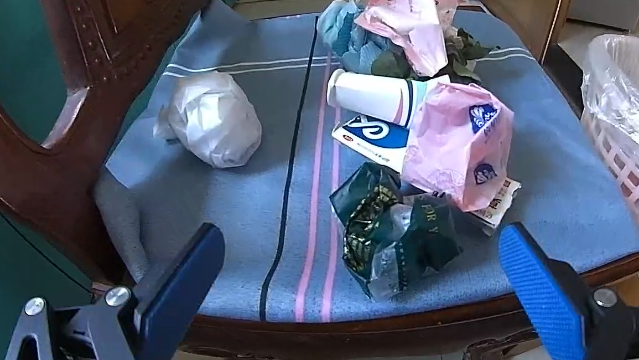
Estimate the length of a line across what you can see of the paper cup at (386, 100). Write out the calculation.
Real span ≈ 3.2 cm
Opposite edges: (385, 121), (388, 77)
Span in pixels = √((388 − 385)² + (121 − 77)²) = 44 px
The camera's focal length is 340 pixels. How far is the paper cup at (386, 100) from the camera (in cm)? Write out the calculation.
Distance from the camera = focal length × real span ÷ span in pixels = 340 × 3.2 ÷ 44 = 24.7 cm
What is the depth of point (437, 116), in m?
0.19
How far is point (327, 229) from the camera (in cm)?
21.5
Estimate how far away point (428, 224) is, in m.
0.15
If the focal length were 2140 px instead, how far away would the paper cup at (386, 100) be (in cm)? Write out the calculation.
Distance from the camera = focal length × real span ÷ span in pixels = 2140 × 3.2 ÷ 44 = 155.6 cm
